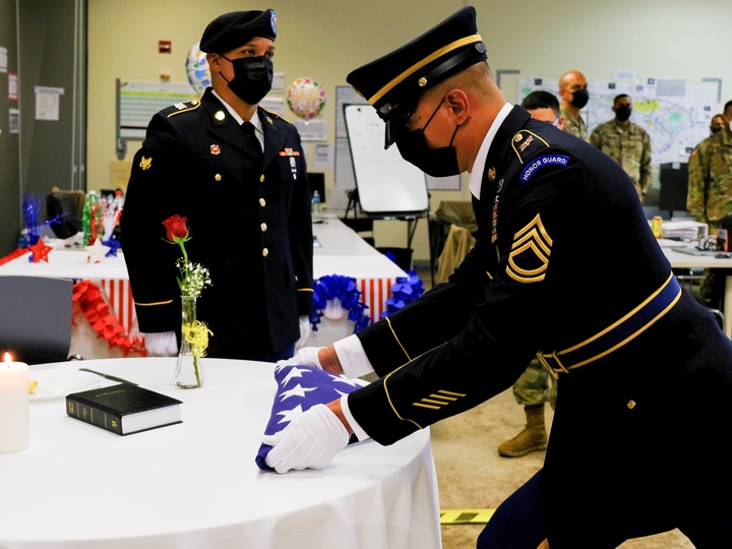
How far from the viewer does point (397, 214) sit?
740 centimetres

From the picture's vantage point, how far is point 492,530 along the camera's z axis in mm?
1603

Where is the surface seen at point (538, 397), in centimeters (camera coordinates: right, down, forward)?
(73, 52, 380)

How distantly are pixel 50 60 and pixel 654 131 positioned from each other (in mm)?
6056

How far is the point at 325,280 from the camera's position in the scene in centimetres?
360

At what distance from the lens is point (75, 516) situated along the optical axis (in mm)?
1248

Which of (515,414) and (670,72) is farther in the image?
(670,72)

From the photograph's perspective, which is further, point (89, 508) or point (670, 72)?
point (670, 72)

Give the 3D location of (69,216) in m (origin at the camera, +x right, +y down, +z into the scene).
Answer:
(-1.79, -0.35, 5.47)

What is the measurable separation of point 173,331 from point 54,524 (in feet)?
4.32

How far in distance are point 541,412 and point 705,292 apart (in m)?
3.22

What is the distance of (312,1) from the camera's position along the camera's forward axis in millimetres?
8985

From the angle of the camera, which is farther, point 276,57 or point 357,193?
point 276,57

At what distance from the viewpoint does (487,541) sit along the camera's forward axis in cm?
159

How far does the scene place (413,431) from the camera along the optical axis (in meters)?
1.45

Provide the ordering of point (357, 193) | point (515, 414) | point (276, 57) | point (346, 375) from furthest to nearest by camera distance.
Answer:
point (276, 57) → point (357, 193) → point (515, 414) → point (346, 375)

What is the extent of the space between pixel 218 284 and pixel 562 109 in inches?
143

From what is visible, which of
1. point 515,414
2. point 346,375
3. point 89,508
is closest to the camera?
point 89,508

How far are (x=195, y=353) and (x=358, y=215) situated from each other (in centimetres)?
648

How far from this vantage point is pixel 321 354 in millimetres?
1887

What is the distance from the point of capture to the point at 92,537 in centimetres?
119

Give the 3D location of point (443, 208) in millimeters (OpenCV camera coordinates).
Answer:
(699, -589, 8046)

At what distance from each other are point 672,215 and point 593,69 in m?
1.74
